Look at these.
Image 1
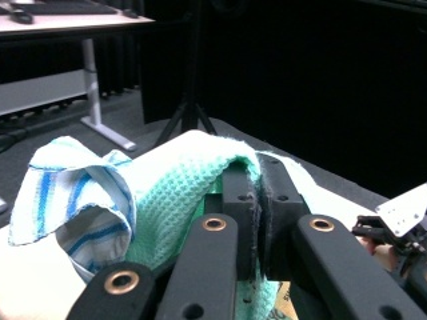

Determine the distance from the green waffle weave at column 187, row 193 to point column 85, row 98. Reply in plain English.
Taking depth into account, the green waffle weave at column 187, row 193 and point column 85, row 98 are 2.44 m apart.
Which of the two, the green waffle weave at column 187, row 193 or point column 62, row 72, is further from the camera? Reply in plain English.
As for the green waffle weave at column 187, row 193 and point column 62, row 72, the farther away is point column 62, row 72.
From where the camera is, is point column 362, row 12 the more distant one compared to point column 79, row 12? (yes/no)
No.
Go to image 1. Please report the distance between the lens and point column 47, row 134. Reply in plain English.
The image puts point column 47, row 134 at a depth of 1.85 m.
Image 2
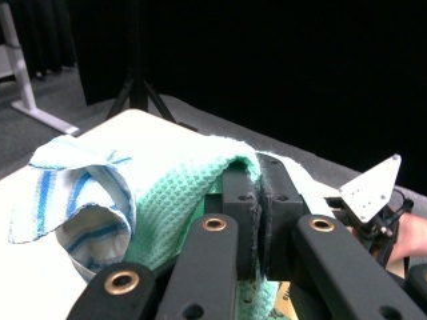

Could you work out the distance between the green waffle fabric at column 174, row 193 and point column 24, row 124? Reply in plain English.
Measured in 3D, the distance from the green waffle fabric at column 174, row 193 to point column 24, row 124 is 1.90 m.
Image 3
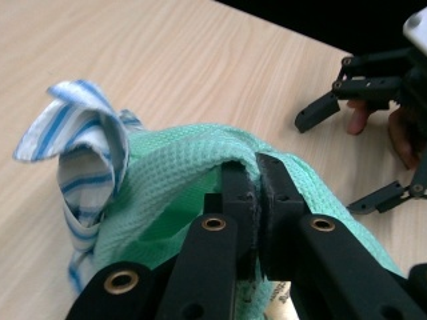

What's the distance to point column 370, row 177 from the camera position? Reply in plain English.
The camera sees point column 370, row 177 at a depth of 0.25 m.
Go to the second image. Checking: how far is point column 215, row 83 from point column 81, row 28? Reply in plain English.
The estimated distance from point column 81, row 28 to point column 215, row 83 is 0.76 m.
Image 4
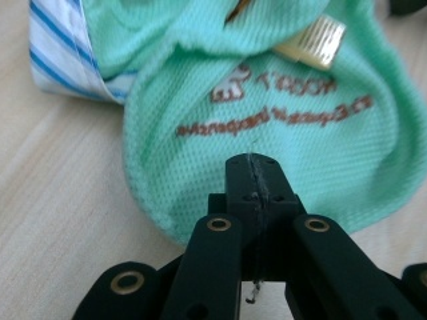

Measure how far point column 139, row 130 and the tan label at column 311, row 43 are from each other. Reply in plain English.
From point column 139, row 130 to the tan label at column 311, row 43 it is 0.09 m.
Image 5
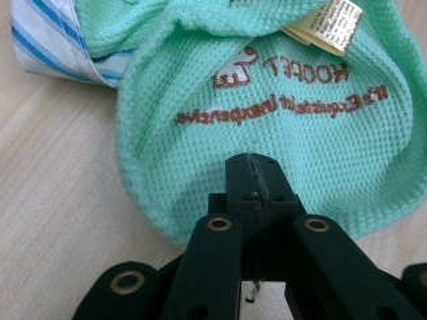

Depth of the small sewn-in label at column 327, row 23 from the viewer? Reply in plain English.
Along the camera's viewing axis, the small sewn-in label at column 327, row 23 is 0.11 m out.
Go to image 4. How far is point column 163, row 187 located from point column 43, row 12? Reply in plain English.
The segment joining point column 163, row 187 and point column 43, row 12 has a length of 0.08 m.
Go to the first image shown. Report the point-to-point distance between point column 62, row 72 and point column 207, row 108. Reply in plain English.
The Euclidean distance from point column 62, row 72 to point column 207, row 108 measures 0.92 m.
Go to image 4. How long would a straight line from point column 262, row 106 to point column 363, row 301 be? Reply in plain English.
The straight-line distance between point column 262, row 106 and point column 363, row 301 is 0.08 m.
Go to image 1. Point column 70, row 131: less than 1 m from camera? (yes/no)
No.
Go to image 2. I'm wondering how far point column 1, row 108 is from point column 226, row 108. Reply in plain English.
Straight-line distance, point column 226, row 108 to point column 1, row 108: 1.45 m.
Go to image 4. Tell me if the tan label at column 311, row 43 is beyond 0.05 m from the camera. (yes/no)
Yes.
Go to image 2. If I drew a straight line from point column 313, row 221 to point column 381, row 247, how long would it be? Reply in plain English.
Taking depth into account, point column 313, row 221 and point column 381, row 247 are 0.35 m apart.
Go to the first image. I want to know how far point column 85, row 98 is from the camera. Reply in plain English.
The distance between the lens and point column 85, row 98 is 2.28 m.
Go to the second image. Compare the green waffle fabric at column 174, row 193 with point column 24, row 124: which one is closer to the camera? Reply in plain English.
Checking the green waffle fabric at column 174, row 193 against point column 24, row 124, the one with less depth is the green waffle fabric at column 174, row 193.
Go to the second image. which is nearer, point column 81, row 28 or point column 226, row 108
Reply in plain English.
For point column 81, row 28 versus point column 226, row 108, closer to the camera is point column 226, row 108.
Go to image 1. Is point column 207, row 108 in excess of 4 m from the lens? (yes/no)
No.
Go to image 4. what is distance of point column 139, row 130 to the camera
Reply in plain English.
The range from the camera to point column 139, row 130 is 0.10 m.
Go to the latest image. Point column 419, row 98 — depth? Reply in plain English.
Along the camera's viewing axis, point column 419, row 98 is 0.12 m out.
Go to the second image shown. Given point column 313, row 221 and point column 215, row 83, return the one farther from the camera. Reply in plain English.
As for point column 313, row 221 and point column 215, row 83, the farther away is point column 215, row 83.
